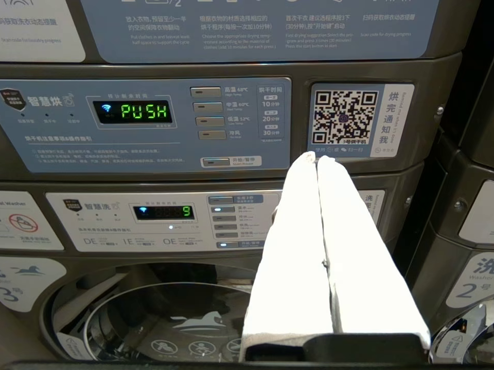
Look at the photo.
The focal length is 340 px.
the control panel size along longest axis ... 289 mm.
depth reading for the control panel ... 328 mm.
